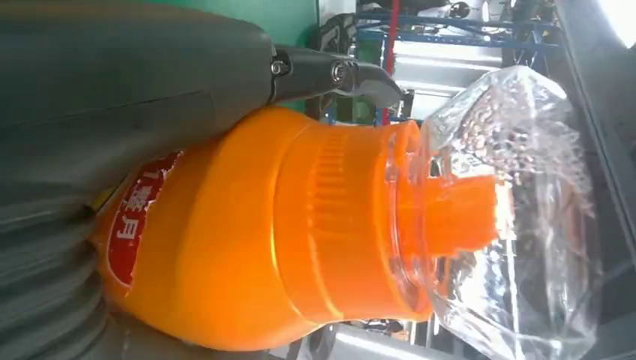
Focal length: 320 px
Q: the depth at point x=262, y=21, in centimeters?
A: It's roughly 58.6 centimeters from the lens.
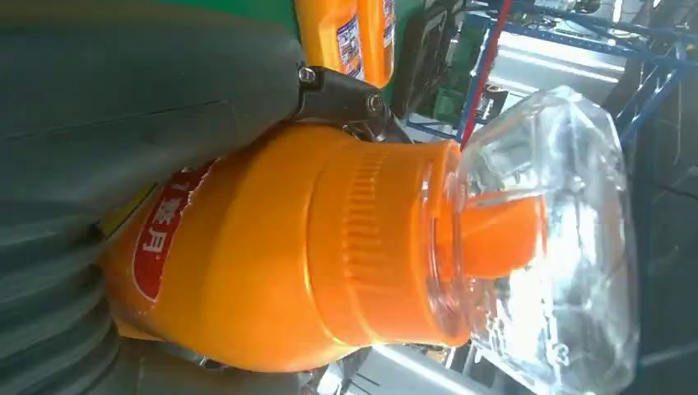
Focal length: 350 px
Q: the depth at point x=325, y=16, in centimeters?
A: It's roughly 37.2 centimeters from the lens.
